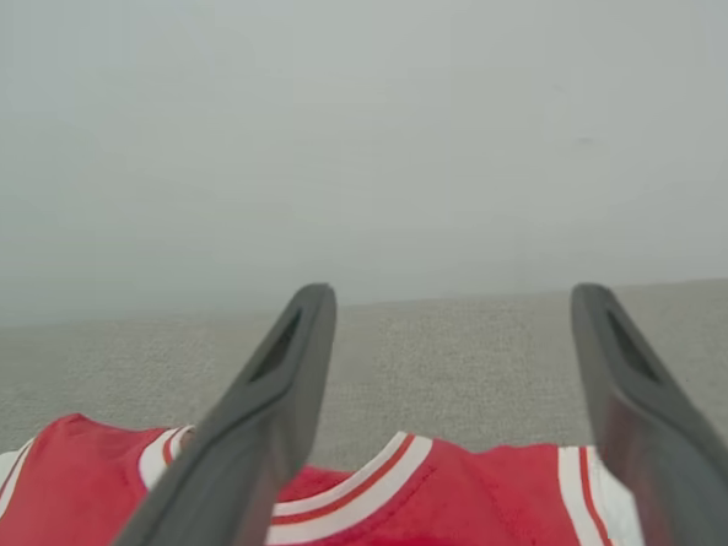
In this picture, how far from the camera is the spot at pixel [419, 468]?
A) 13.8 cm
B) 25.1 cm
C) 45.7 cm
B) 25.1 cm
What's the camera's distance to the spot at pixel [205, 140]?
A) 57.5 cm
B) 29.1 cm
A) 57.5 cm
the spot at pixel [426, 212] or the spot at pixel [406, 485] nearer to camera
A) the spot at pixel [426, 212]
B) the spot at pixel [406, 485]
B) the spot at pixel [406, 485]
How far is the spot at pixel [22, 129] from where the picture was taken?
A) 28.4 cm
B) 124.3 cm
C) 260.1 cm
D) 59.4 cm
D) 59.4 cm
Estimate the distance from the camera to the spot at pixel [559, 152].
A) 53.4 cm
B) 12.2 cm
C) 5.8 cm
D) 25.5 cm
A) 53.4 cm
